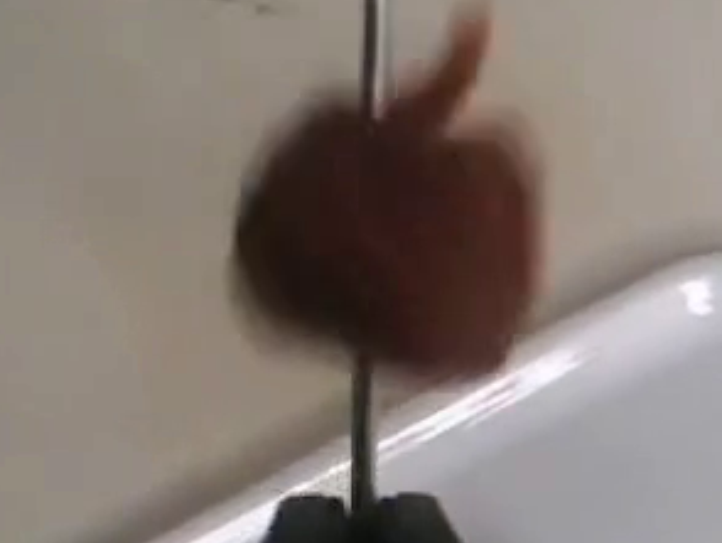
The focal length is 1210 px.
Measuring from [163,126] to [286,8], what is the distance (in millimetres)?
63

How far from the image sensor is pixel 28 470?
334 millimetres

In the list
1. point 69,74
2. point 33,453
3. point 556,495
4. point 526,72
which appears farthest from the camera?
point 69,74

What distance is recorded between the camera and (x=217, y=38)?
43.4 cm

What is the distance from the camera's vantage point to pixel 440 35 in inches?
15.35

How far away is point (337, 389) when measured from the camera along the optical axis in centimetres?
31.2

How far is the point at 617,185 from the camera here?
1.054 feet

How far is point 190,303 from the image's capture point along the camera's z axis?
35.3cm

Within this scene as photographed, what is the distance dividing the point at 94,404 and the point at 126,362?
0.049ft

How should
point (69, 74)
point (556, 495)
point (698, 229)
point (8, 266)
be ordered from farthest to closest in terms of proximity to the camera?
point (69, 74), point (8, 266), point (698, 229), point (556, 495)

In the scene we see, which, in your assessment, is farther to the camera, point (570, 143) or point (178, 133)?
point (178, 133)

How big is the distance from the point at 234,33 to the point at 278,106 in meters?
0.050

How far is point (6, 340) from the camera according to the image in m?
0.373

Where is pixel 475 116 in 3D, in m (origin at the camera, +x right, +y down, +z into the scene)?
(0.034, -0.046, 0.360)

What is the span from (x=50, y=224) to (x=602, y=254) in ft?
0.620

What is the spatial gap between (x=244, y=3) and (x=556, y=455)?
9.31 inches

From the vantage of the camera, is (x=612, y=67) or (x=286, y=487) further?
(x=612, y=67)

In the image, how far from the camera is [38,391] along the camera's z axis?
1.156 ft

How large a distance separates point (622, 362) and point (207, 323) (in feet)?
0.401

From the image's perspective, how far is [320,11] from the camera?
16.64 inches

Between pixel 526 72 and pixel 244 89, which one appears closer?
pixel 526 72

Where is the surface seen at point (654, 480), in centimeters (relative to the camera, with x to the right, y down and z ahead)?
(6.3, 4.5, 26.1)

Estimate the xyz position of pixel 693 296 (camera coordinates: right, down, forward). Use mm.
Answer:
(78, 6, 283)
